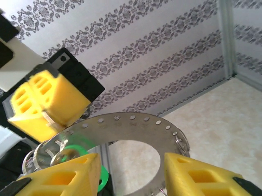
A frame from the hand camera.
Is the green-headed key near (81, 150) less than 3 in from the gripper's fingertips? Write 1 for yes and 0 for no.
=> 1
